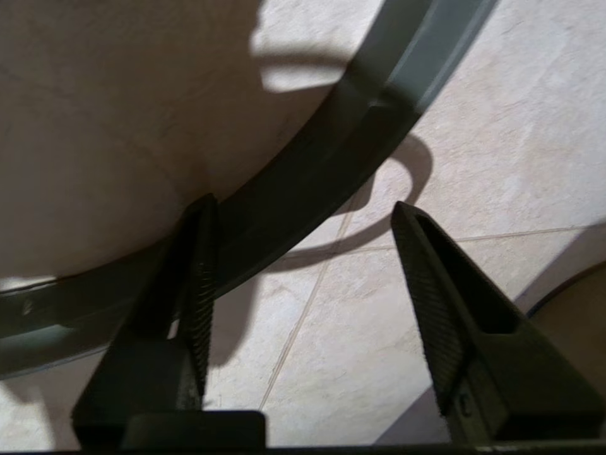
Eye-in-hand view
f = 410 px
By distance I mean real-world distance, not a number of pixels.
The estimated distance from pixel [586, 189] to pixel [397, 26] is 17.4 cm.
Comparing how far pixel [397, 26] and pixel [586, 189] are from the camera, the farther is pixel [586, 189].
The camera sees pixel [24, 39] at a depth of 7.5 cm.
